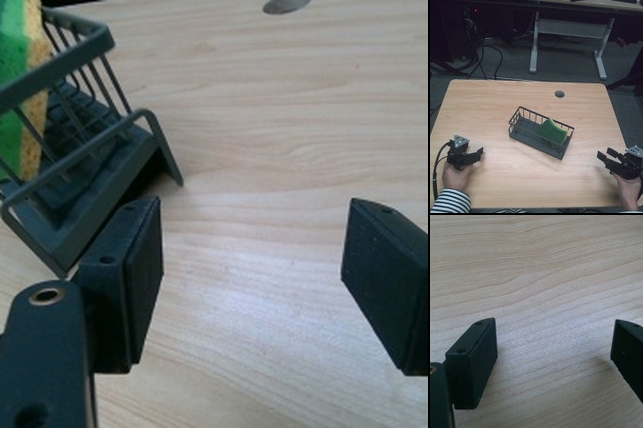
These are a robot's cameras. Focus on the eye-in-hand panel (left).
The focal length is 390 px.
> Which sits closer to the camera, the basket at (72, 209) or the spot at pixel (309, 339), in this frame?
The spot at pixel (309, 339) is closer.
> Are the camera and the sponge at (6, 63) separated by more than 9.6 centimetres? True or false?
True.
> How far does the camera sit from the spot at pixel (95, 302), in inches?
It's roughly 2.9 inches from the lens.
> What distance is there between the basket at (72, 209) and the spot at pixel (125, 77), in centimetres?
Roughly 20.5 centimetres.
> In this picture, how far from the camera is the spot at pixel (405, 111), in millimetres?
238 millimetres.
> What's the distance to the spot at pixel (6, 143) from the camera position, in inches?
Estimated at 7.6 inches.
